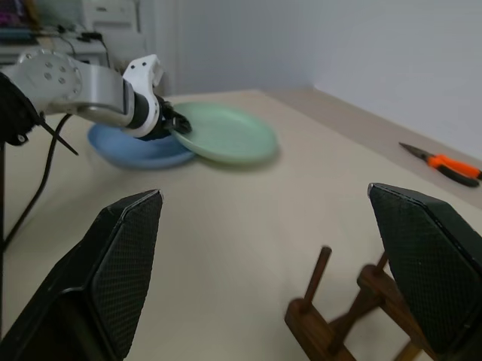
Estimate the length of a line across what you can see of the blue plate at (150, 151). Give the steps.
Physical size ≈ 15.7 cm
Edge pixels: (90, 142), (190, 158)
Apparent size = √((190 − 90)² + (158 − 142)²) = 101 px
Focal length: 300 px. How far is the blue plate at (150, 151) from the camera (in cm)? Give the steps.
Distance from the camera = focal length × physical size ÷ apparent size = 300 × 15.7 ÷ 101 = 46.6 cm
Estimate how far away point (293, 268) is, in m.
0.30
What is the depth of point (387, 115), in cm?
71.0
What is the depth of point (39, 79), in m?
0.27
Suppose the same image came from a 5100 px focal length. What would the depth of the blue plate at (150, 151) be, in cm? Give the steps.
Distance from the camera = focal length × physical size ÷ apparent size = 5100 × 15.7 ÷ 101 = 792.8 cm
